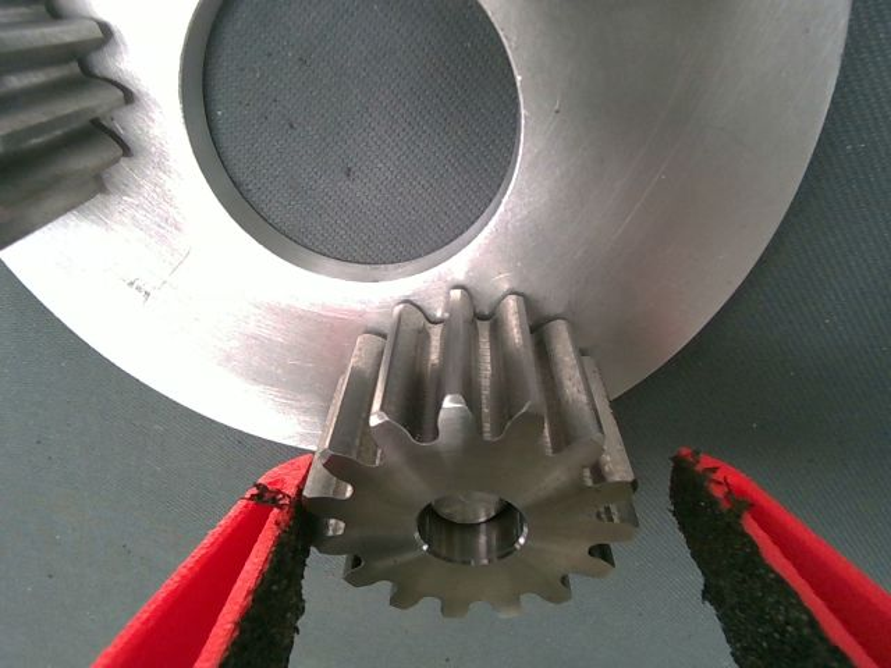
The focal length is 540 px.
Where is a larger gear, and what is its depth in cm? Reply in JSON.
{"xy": [474, 459], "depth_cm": 7.2}
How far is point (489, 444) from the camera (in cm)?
7.1
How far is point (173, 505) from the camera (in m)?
0.14
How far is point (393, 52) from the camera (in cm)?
8.0
